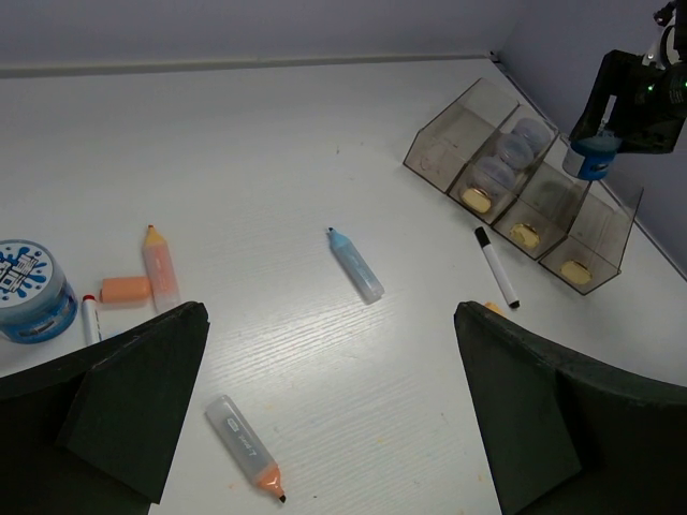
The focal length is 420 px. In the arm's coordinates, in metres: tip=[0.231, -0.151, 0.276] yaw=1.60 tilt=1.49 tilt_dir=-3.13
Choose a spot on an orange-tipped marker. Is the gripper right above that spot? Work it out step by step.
Orange-tipped marker: at (256, 461)
Going straight down, the gripper lands at: (262, 448)
Error right in the image: about -0.004 m
Error up in the image: about -0.011 m
Image right, in the arm's axes = (cos(yaw), sin(yaw)) = (cos(1.60), sin(1.60)) = (-0.029, 1.000)
Image up, in the arm's axes = (-sin(yaw), cos(yaw)) = (-1.000, -0.029)
Move = error right * image right + error up * image up = -0.004 * (-0.029, 1.000) + (-0.011) * (-1.000, -0.029) = (0.011, -0.004) m
Goal = tip + move = (0.231, -0.151) + (0.011, -0.004) = (0.242, -0.155) m
Distance to move = sqrt(0.011^2 + (-0.004)^2) = 0.012 m
Lined up (within 0.02 m)? 0.012 < 0.02, so yes
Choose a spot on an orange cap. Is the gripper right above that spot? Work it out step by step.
Orange cap: at (118, 289)
Going straight down, the gripper lands at: (262, 448)
Error right in the image: about -0.147 m
Error up in the image: about 0.128 m
Image right, in the arm's axes = (cos(yaw), sin(yaw)) = (cos(1.60), sin(1.60)) = (-0.029, 1.000)
Image up, in the arm's axes = (-sin(yaw), cos(yaw)) = (-1.000, -0.029)
Move = error right * image right + error up * image up = -0.147 * (-0.029, 1.000) + 0.128 * (-1.000, -0.029) = (-0.124, -0.151) m
Goal = tip + move = (0.231, -0.151) + (-0.124, -0.151) = (0.107, -0.302) m
Distance to move = sqrt((-0.124)^2 + (-0.151)^2) = 0.195 m
Lined up (within 0.02 m)? 0.195 >= 0.02, so no
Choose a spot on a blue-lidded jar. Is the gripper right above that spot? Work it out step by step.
Blue-lidded jar: at (39, 305)
Going straight down, the gripper lands at: (262, 448)
Error right in the image: about -0.185 m
Error up in the image: about 0.083 m
Image right, in the arm's axes = (cos(yaw), sin(yaw)) = (cos(1.60), sin(1.60)) = (-0.029, 1.000)
Image up, in the arm's axes = (-sin(yaw), cos(yaw)) = (-1.000, -0.029)
Move = error right * image right + error up * image up = -0.185 * (-0.029, 1.000) + 0.083 * (-1.000, -0.029) = (-0.078, -0.187) m
Goal = tip + move = (0.231, -0.151) + (-0.078, -0.187) = (0.153, -0.338) m
Distance to move = sqrt((-0.078)^2 + (-0.187)^2) = 0.203 m
Lined up (within 0.02 m)? 0.203 >= 0.02, so no
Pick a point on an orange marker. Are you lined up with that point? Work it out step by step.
Orange marker: at (156, 251)
Going straight down, the gripper lands at: (262, 448)
Error right in the image: about -0.126 m
Error up in the image: about 0.177 m
Image right, in the arm's axes = (cos(yaw), sin(yaw)) = (cos(1.60), sin(1.60)) = (-0.029, 1.000)
Image up, in the arm's axes = (-sin(yaw), cos(yaw)) = (-1.000, -0.029)
Move = error right * image right + error up * image up = -0.126 * (-0.029, 1.000) + 0.177 * (-1.000, -0.029) = (-0.173, -0.131) m
Goal = tip + move = (0.231, -0.151) + (-0.173, -0.131) = (0.058, -0.282) m
Distance to move = sqrt((-0.173)^2 + (-0.131)^2) = 0.217 m
Lined up (within 0.02 m)? 0.217 >= 0.02, so no
